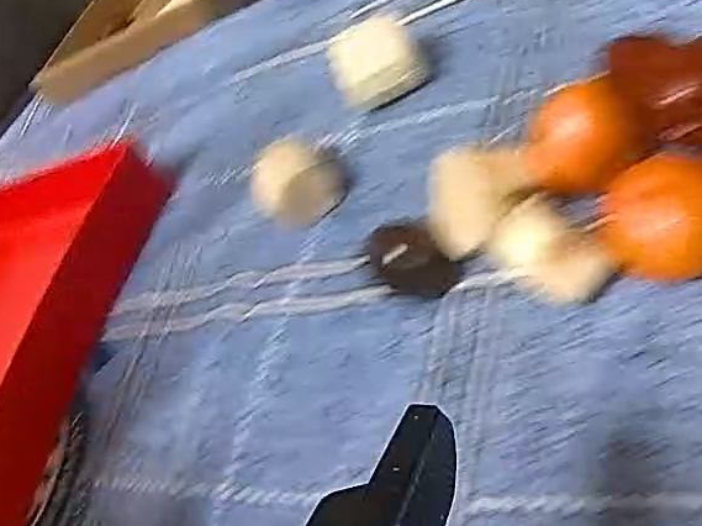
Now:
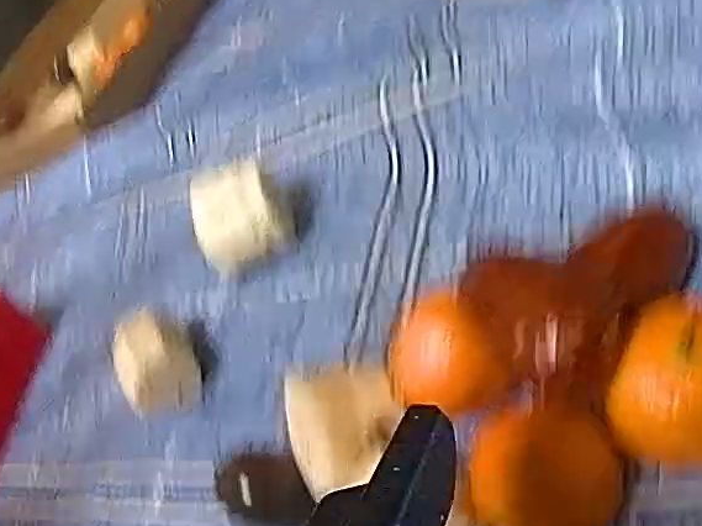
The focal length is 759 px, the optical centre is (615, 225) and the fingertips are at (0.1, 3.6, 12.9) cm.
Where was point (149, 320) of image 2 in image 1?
[287, 148]
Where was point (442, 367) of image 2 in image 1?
[577, 141]
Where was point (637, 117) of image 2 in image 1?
out of view
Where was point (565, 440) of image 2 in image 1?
[680, 190]
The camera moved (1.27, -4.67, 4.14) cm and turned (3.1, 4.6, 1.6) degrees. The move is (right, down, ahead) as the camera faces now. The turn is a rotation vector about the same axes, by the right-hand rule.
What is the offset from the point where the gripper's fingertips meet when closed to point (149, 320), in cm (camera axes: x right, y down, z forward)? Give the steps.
Same point in image 1: (287, 148)
Lens distortion: too large to triangulate
Depth by eye ≈ 22.4 cm
Right of the camera ≈ -16.0 cm
Down from the camera ≈ 3.3 cm
Offset = (right, down, depth) - fingertips = (-16.0, 3.3, 22.4) - (0.1, 3.6, 12.9) = (-16.1, -0.3, 9.5) cm
Between the fingers? no
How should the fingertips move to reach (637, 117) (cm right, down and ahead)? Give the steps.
Same point in image 1: out of view, so can't triangulate
Depth by eye ≈ 23.4 cm
Right of the camera = (x - centre x) × depth / focal length = (637 - 615) × 23.4 / 759 = 0.7 cm
Down from the camera = (y - centre y) × depth / focal length = (117 - 225) × 23.4 / 759 = -3.3 cm
Offset = (right, down, depth) - fingertips = (0.7, -3.3, 23.4) - (0.1, 3.6, 12.9) = (0.6, -6.9, 10.5) cm
Between the fingers? no
